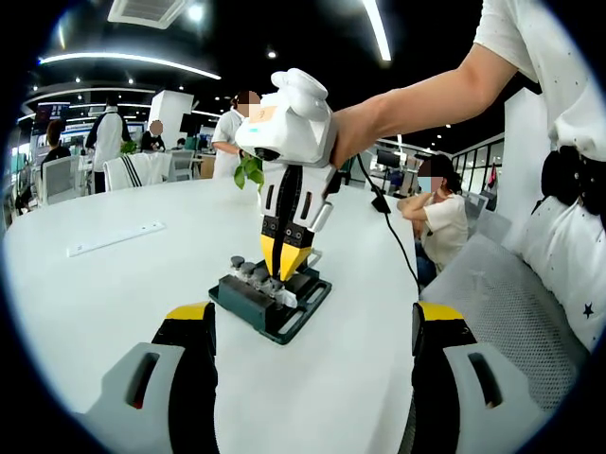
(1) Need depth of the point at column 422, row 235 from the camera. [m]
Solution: 1.074 m
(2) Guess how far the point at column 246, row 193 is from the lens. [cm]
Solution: 92.6 cm
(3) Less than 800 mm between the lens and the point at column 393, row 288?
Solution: yes
